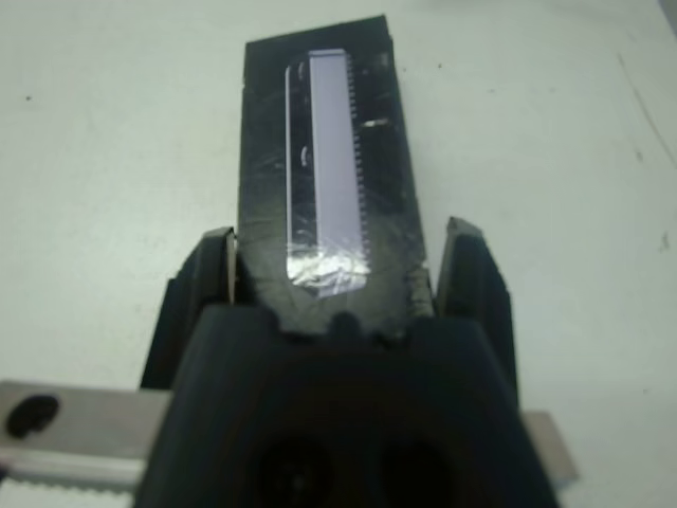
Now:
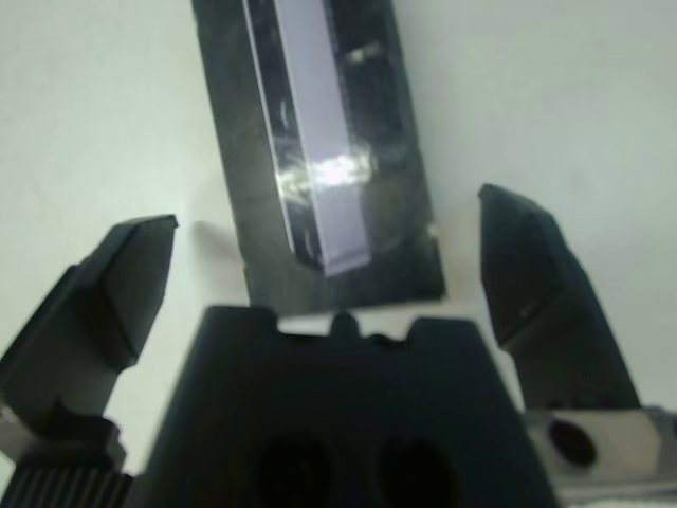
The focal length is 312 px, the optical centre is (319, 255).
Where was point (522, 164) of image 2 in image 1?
[459, 208]
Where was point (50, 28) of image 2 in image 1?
[174, 61]
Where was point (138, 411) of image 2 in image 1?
[132, 329]
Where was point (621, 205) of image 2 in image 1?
[521, 246]
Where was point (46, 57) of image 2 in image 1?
[164, 76]
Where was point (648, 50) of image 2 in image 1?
[541, 162]
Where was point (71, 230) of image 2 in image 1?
[137, 180]
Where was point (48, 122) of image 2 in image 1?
[150, 111]
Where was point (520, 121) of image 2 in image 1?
[460, 184]
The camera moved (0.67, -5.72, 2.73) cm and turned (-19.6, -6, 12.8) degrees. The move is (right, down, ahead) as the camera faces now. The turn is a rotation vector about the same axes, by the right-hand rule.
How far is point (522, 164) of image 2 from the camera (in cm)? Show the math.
In image 1: (459, 208)
Lens distortion: small
Without the rotation = (459, 208) rotated by (19.6, 6, -12.8) degrees = (494, 39)
Disparity in y = 39 - 164 = -125 px
Pixels from centre = 39 - 255 = -216 px
Depth = (focal length × move down - pixels from centre × move ahead) / disparity = (312 × (-5.72) - (-216) × 2.73) / (-125) = (-1784.64 - (-589.68)) / (-125) = -1194.96 / (-125) = 9.6 cm
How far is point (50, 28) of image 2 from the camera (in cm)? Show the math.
In image 1: (174, 61)
Lens distortion: too large to triangulate
Depth by eye ≈ 10.8 cm
